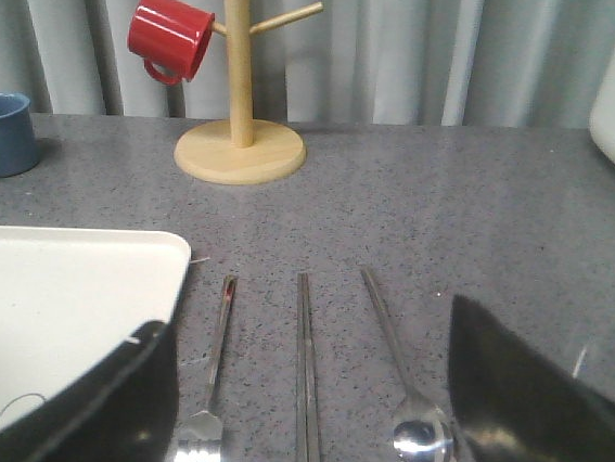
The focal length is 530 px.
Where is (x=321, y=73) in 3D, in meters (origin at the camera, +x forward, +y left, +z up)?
(0.663, -0.018, 0.198)

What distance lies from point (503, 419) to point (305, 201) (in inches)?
17.59

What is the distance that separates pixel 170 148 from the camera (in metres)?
0.615

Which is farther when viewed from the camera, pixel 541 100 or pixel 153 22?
pixel 541 100

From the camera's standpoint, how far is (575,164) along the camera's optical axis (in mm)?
613

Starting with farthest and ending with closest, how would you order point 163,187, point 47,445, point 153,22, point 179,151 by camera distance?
point 179,151
point 163,187
point 153,22
point 47,445

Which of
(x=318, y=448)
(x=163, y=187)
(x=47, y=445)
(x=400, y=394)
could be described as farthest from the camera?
(x=163, y=187)

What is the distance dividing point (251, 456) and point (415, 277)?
200mm

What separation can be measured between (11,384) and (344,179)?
0.355 meters

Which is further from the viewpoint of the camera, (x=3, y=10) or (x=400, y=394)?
(x=3, y=10)

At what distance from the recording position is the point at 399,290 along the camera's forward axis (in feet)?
1.404

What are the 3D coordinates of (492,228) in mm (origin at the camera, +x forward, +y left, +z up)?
(503, -174, 3)

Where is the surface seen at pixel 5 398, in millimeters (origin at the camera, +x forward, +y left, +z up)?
(334, 185, -102)

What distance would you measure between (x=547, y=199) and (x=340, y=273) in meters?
0.251

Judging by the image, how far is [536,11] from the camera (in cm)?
62.3

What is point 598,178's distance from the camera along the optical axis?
587 millimetres

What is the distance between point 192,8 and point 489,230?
1.163ft

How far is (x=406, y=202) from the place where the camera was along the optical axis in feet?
1.761

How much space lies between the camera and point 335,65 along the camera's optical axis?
2.177 ft

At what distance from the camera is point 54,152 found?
1.965 feet

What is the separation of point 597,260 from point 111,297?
40.3 centimetres

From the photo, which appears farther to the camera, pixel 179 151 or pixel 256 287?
pixel 179 151

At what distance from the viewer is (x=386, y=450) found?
12.41 inches
